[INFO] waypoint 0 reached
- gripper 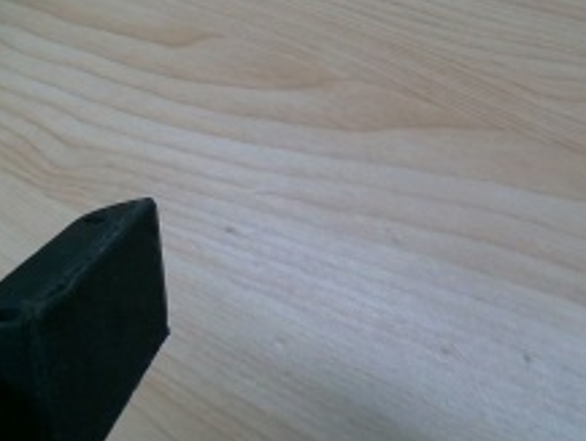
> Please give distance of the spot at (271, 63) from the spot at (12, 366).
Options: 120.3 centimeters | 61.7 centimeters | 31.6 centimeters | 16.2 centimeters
16.2 centimeters
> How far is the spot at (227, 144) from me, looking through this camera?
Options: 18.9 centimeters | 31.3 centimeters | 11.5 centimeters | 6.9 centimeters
18.9 centimeters
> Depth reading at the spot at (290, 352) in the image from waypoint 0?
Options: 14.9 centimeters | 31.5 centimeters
14.9 centimeters
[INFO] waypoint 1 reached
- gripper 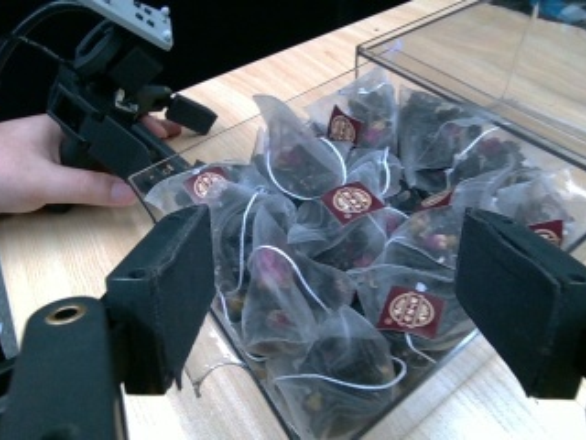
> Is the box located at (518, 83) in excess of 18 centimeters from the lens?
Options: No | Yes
Yes
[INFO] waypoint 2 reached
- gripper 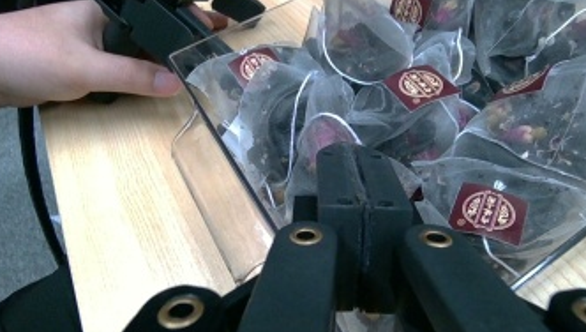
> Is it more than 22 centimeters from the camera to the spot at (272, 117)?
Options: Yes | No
No
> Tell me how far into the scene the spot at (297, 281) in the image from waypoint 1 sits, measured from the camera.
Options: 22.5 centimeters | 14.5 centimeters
14.5 centimeters
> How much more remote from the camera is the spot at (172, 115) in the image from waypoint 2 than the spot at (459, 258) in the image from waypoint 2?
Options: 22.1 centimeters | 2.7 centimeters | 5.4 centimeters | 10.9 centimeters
22.1 centimeters
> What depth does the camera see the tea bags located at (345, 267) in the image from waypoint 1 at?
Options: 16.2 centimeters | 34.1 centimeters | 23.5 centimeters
16.2 centimeters
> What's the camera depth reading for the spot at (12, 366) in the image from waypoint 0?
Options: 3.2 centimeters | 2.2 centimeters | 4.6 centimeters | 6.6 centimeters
6.6 centimeters
